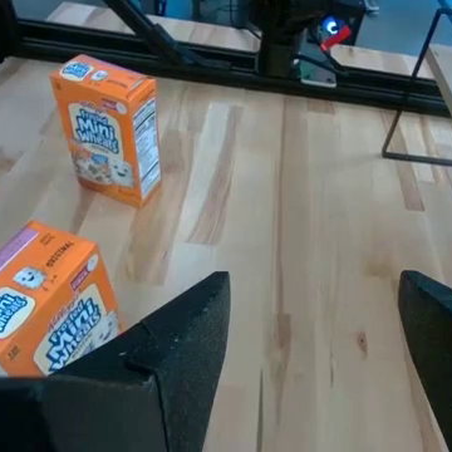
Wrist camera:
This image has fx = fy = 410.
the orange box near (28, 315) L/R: Left
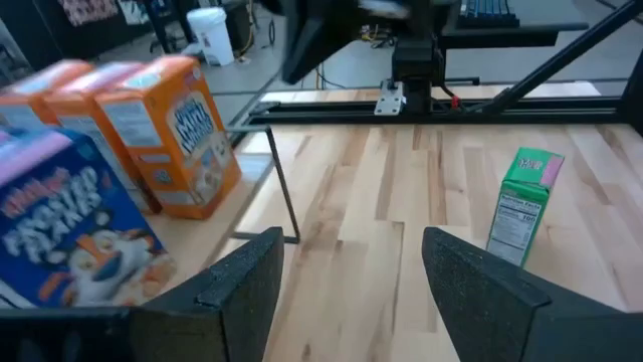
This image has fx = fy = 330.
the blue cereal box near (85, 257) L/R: Left
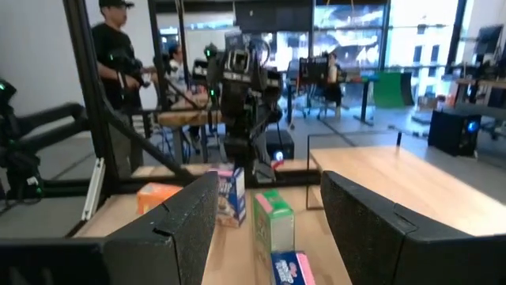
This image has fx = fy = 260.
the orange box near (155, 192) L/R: Left
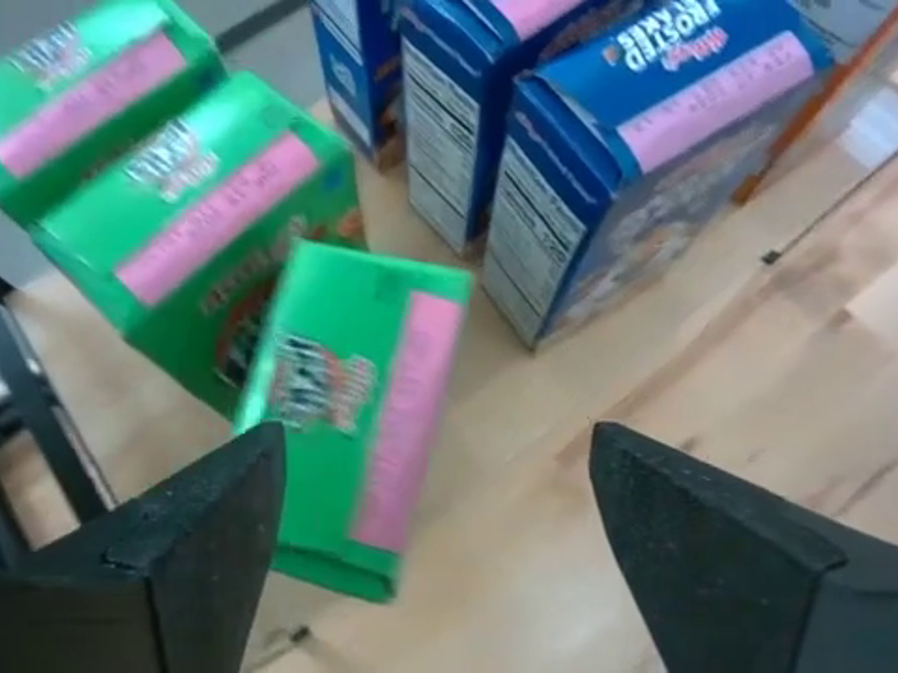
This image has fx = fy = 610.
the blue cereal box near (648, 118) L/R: Right
